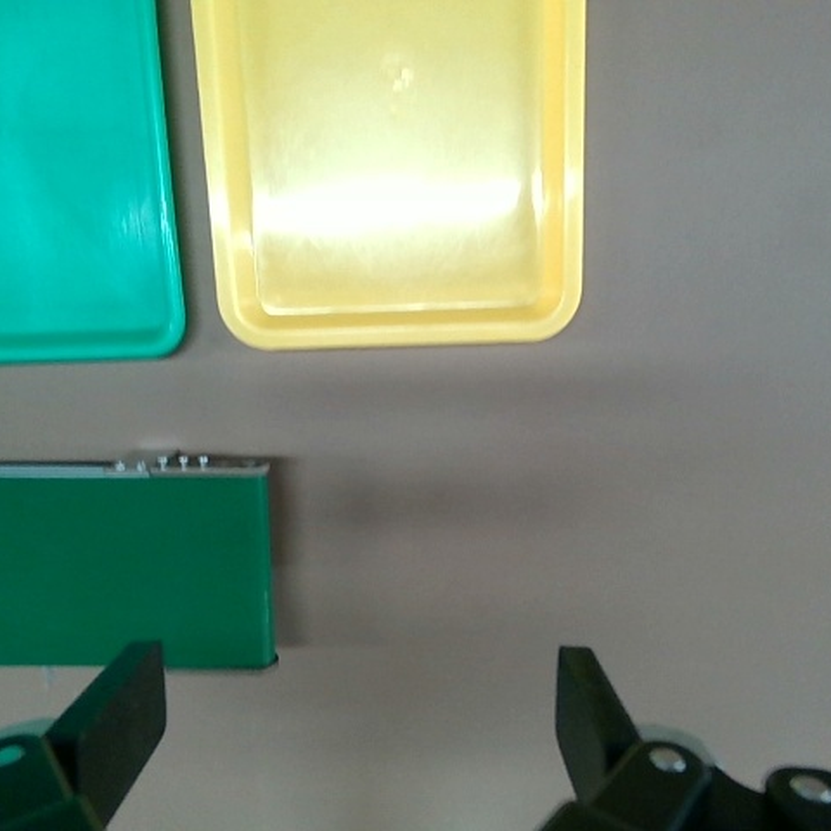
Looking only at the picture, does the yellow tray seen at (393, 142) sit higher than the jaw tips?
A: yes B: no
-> A
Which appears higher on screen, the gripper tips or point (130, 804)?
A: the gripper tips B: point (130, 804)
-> A
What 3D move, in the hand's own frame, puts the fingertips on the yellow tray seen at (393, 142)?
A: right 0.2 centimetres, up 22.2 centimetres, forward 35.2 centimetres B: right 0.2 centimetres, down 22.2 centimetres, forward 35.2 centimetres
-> A
